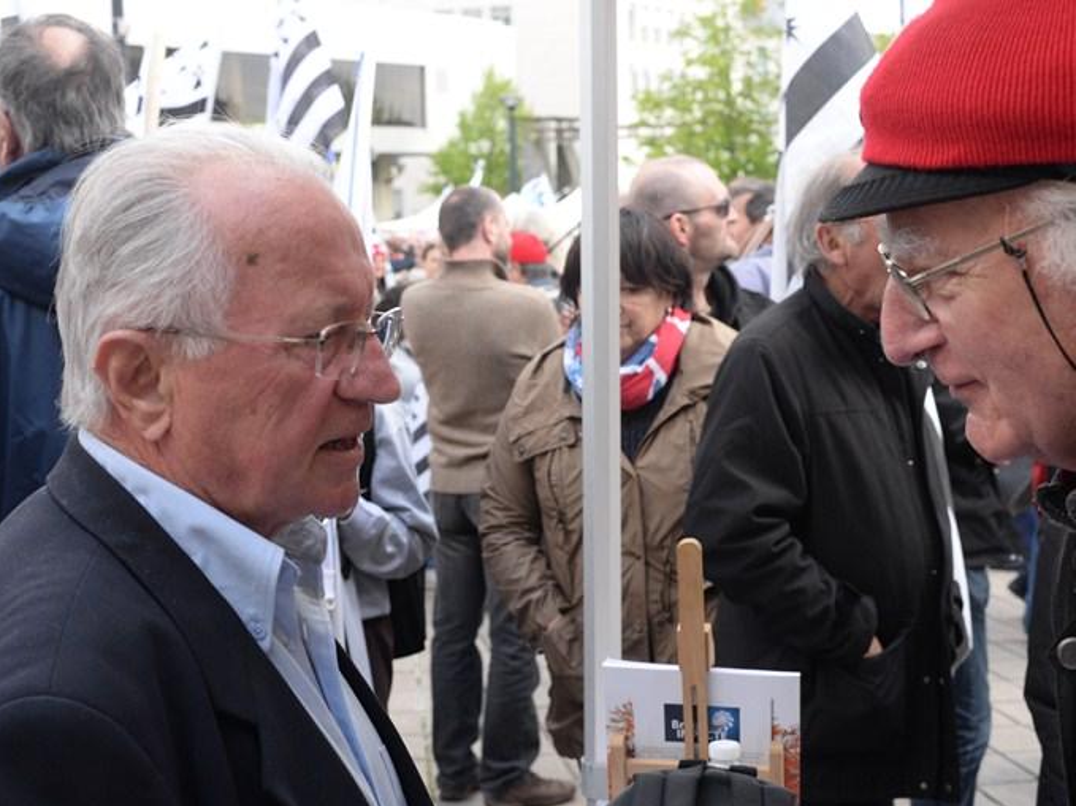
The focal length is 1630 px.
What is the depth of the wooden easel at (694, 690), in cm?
235.5
